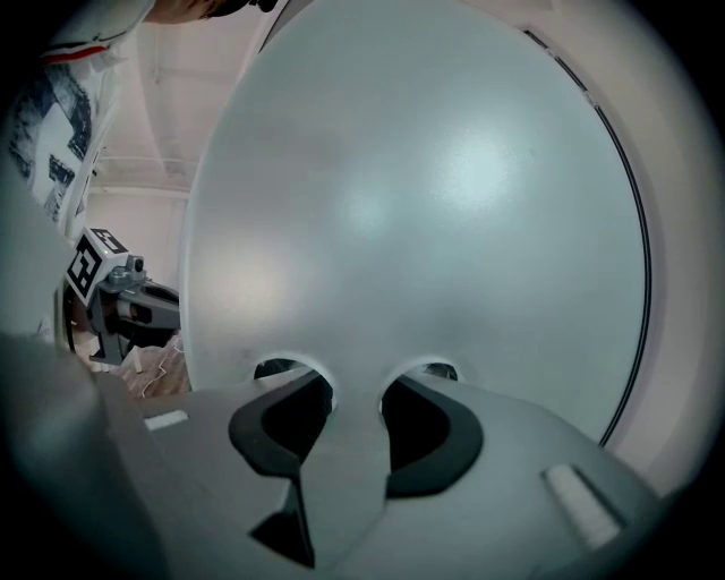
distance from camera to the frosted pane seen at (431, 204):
9.4 cm
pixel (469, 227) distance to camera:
9.4 cm
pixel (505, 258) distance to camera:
9.1 cm
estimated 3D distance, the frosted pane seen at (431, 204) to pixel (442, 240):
2.3 cm
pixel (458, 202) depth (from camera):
9.4 cm
